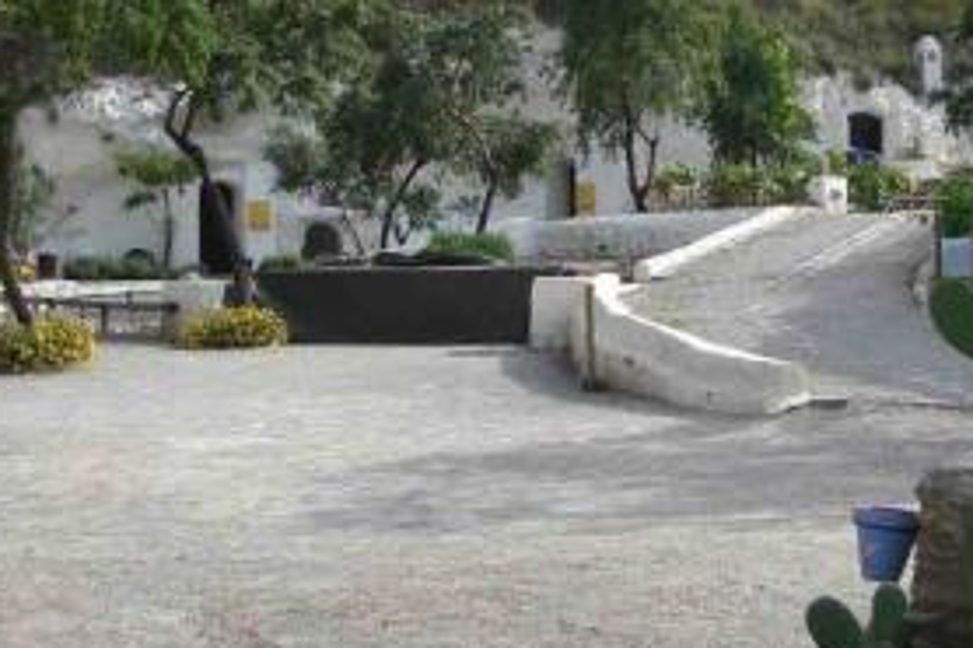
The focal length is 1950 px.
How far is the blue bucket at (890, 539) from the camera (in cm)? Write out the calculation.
Edge pixels: (885, 504), (885, 584)
True size ≈ 24.8 cm
Apparent size = 584 - 504 = 80 px
Depth = focal length × true size / apparent size = 1950 × 24.8 / 80 = 604.5 cm
